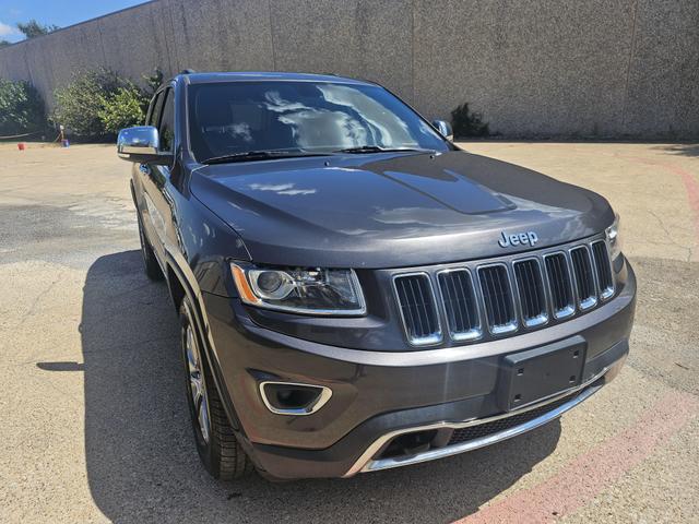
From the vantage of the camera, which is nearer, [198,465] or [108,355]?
[198,465]

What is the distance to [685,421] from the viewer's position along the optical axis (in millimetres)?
2715

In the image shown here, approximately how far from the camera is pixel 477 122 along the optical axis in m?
20.1

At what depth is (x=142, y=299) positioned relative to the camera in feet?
15.2

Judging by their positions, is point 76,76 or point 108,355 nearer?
point 108,355

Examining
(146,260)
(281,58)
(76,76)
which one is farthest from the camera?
(76,76)

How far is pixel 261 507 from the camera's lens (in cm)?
216

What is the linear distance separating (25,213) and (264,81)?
7.50 metres

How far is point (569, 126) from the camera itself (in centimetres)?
1800

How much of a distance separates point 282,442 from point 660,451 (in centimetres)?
185

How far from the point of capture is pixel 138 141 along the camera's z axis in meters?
3.05

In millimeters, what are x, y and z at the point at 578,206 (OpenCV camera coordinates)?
(976, -235, 2258)

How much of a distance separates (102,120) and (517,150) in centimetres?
2092

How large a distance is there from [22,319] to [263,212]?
3.37m

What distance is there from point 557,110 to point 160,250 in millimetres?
17686

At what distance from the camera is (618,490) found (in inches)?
88.5

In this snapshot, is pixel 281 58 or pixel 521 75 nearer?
pixel 521 75

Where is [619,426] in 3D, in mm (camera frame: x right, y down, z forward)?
(1378, 838, 2697)

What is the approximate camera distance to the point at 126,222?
805 centimetres

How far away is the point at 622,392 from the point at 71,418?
10.0 ft

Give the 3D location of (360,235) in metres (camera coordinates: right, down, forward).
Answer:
(0.04, -0.09, 1.80)

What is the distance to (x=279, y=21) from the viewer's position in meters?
23.8

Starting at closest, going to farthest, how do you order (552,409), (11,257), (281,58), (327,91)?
1. (552,409)
2. (327,91)
3. (11,257)
4. (281,58)
